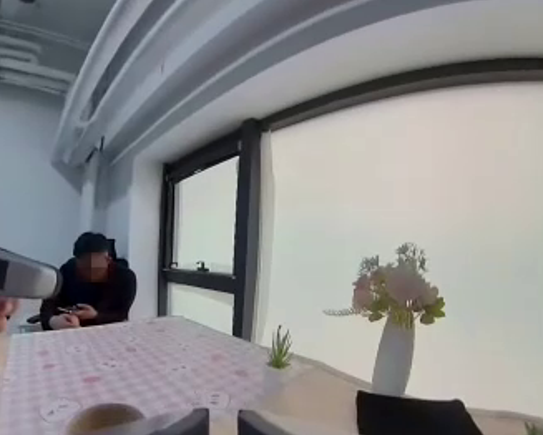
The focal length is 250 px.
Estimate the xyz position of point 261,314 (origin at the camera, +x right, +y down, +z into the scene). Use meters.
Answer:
(-0.043, 0.515, 1.272)

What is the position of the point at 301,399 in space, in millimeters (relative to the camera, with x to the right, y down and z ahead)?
(78, 372, 438)

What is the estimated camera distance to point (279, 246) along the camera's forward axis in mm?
1291

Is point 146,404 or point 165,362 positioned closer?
point 146,404

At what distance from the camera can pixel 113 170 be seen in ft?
7.168

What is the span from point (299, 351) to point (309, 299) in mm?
261

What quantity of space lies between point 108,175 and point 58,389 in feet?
7.818

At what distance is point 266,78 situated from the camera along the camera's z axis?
1.068 m

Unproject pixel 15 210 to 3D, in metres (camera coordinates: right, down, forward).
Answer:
(-2.401, -0.244, 1.711)

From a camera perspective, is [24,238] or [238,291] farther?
[24,238]

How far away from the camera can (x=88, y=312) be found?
41.58 inches

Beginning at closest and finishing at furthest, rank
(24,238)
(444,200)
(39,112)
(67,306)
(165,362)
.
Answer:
(165,362) < (444,200) < (67,306) < (24,238) < (39,112)

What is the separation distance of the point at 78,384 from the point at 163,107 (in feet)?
5.438

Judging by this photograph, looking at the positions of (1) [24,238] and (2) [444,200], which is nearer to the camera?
(2) [444,200]

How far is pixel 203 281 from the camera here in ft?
5.082

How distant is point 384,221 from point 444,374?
609mm

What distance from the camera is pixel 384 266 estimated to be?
0.496 m

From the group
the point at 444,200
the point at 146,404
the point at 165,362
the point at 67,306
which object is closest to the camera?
the point at 146,404

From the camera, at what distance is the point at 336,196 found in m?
1.144

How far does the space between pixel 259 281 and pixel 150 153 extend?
1.279m

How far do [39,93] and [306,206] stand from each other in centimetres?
292.8

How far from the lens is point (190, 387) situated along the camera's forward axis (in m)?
0.436

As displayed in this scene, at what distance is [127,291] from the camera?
1300 mm
